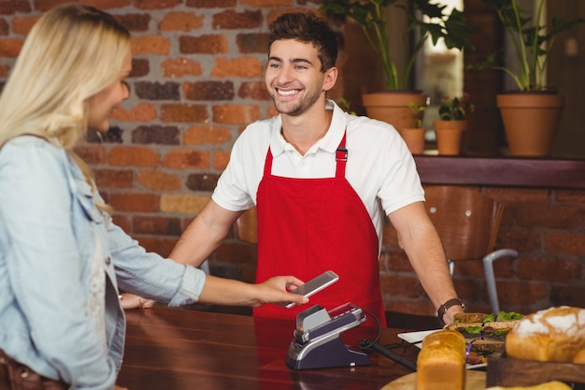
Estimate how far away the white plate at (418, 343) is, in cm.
333.9
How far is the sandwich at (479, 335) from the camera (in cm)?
320.8
